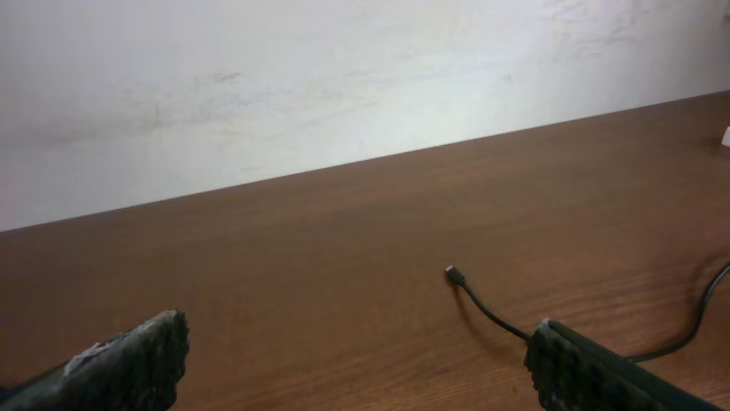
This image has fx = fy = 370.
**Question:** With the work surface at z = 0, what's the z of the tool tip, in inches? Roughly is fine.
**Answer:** 7in

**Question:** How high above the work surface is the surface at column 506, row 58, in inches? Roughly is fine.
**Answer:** 5in

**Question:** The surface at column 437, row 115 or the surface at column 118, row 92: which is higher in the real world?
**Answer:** the surface at column 118, row 92

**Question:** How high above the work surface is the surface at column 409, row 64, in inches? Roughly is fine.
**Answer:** 6in

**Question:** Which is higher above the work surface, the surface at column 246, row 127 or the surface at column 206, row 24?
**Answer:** the surface at column 206, row 24

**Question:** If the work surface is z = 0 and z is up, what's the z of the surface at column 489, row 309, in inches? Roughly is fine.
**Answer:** 0in

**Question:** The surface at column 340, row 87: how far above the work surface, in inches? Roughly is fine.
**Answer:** 5in

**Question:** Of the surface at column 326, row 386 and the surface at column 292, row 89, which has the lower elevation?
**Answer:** the surface at column 326, row 386

